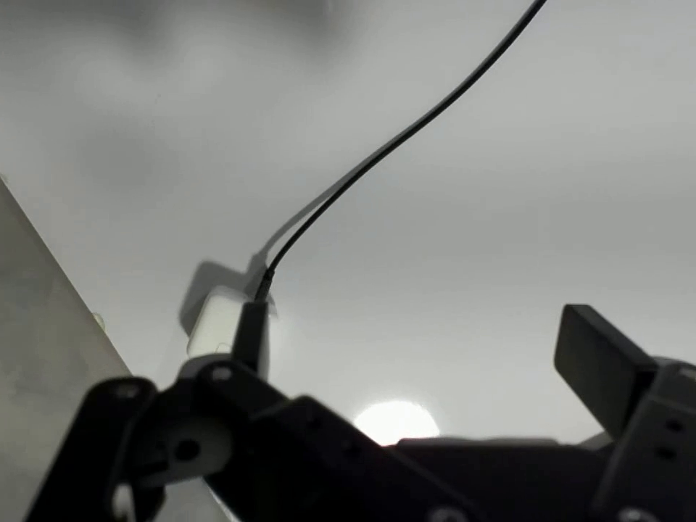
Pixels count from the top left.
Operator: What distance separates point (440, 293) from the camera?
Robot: around 0.351 m
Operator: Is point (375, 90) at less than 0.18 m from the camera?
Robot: nope
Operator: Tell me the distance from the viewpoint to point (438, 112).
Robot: around 0.332 m
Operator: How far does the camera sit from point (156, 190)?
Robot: around 0.316 m
